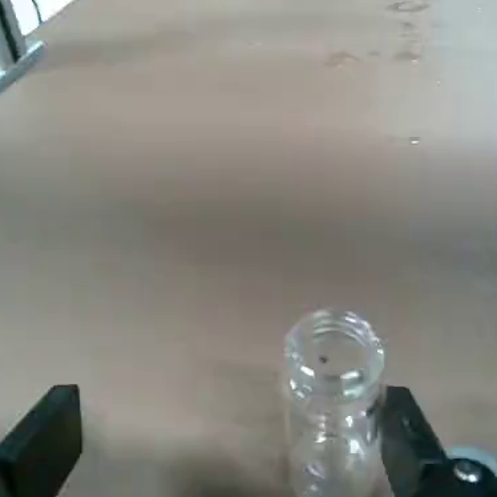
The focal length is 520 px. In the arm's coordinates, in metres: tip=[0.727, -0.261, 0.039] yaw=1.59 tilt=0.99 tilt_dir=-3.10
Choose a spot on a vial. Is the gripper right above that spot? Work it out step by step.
Vial: at (335, 412)
Spot straight below the gripper: (243, 448)
Offset right in the image: about 0.030 m
Offset up in the image: about -0.008 m, ignoring height (the point only appears above the landing spot because of the viewpoint)
Image right, in the arm's axes = (cos(yaw), sin(yaw)) = (cos(1.59), sin(1.59)) = (-0.019, 1.000)
Image up, in the arm's axes = (-sin(yaw), cos(yaw)) = (-1.000, -0.019)
Move = offset right * image right + offset up * image up = 0.030 * (-0.019, 1.000) + (-0.008) * (-1.000, -0.019) = (0.007, 0.030) m
New position = tip + move = (0.727, -0.261) + (0.007, 0.030) = (0.734, -0.231) m
Distance to move = sqrt(0.007^2 + 0.030^2) = 0.031 m
Lined up (within 0.02 m)? 0.031 >= 0.02, so no
